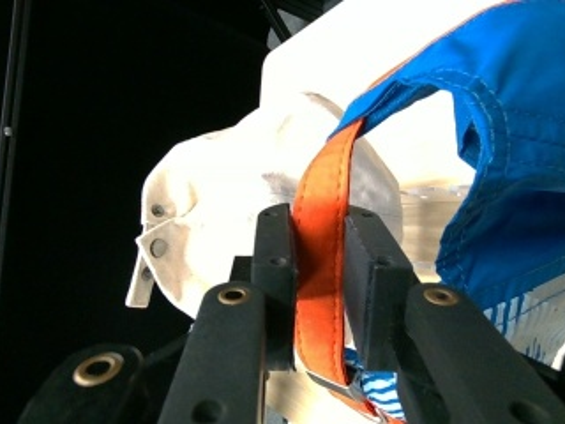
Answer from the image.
**Question:** Tell me the distance between the camera and the spot at pixel [216, 320]. I need it in mm.
**Answer:** Roughly 64 millimeters from the viewpoint.

**Question:** Please estimate how far the spot at pixel [422, 103] lies from the spot at pixel [11, 340]. I need it in mm.
**Answer:** Close to 1178 millimeters.

**Question:** Estimate how far from the lens the spot at pixel [410, 366] is. I need it in mm.
**Answer:** It's about 71 millimeters away.

**Question:** Depth to the spot at pixel [422, 103], please. I need it in mm.
**Answer:** The spot at pixel [422, 103] sits about 406 millimeters away.

